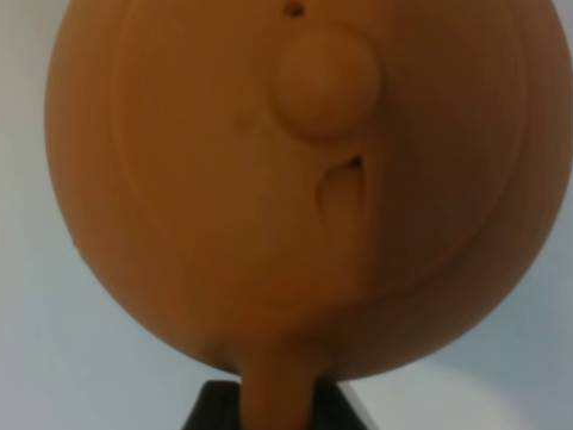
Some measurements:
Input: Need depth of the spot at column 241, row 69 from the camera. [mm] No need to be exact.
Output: 94 mm
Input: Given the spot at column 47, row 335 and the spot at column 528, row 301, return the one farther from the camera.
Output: the spot at column 47, row 335
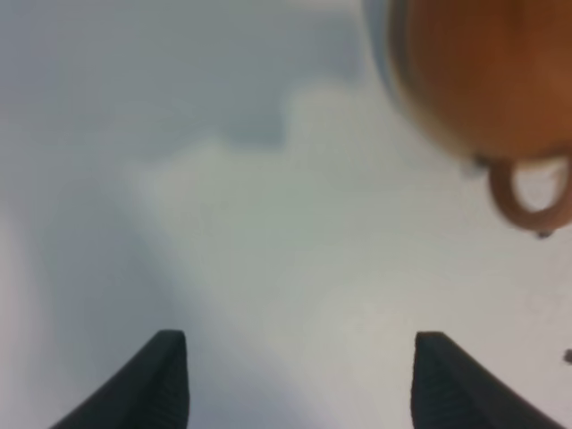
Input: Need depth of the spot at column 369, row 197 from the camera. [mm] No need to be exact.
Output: 226 mm
